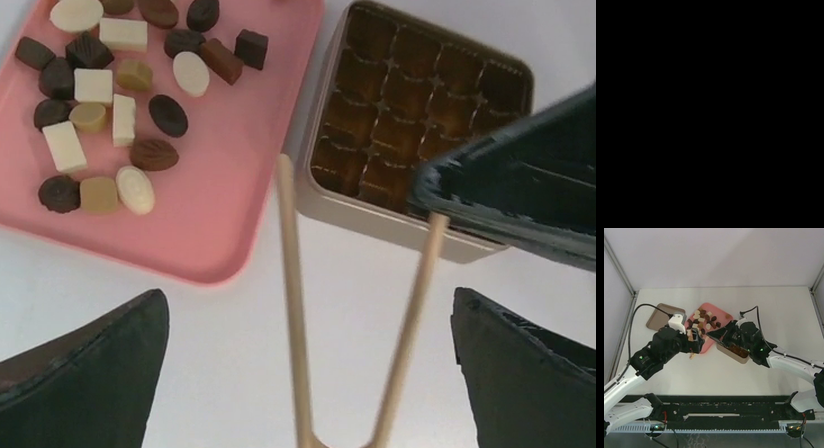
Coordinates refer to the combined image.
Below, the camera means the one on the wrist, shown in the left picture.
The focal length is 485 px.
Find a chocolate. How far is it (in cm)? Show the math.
Location: (93, 86)
Endpoints: (74, 87), (112, 87)
Size in pixels = 112 − 74 = 38 px
Physical size ≈ 2.8 cm
Depth = focal length × physical size / size in pixels = 485 × 2.8 / 38 = 35.7 cm
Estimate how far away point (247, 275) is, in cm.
38.3
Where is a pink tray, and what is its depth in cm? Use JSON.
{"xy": [229, 210], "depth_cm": 39.0}
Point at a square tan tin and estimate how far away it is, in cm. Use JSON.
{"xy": [421, 94], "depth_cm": 41.8}
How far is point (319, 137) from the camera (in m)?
0.366
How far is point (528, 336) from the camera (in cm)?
10.3
